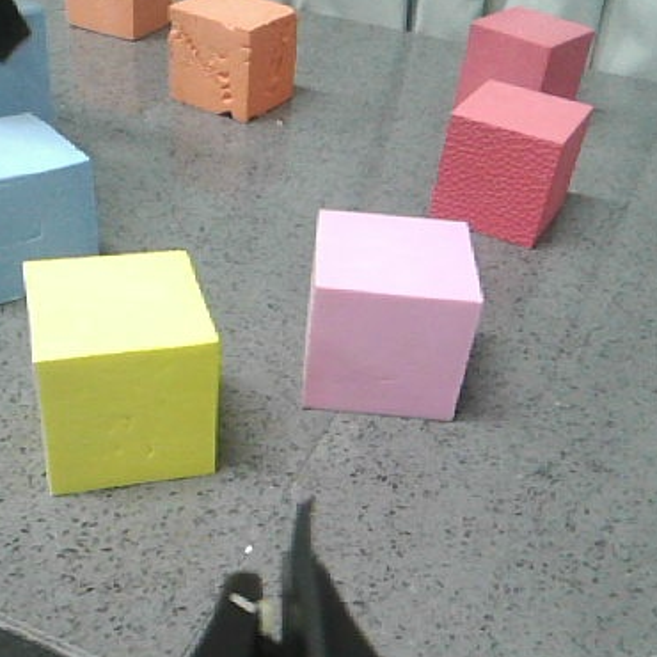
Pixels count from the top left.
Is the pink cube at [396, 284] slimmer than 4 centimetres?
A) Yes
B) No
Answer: B
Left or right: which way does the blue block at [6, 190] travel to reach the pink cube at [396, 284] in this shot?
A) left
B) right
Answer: B
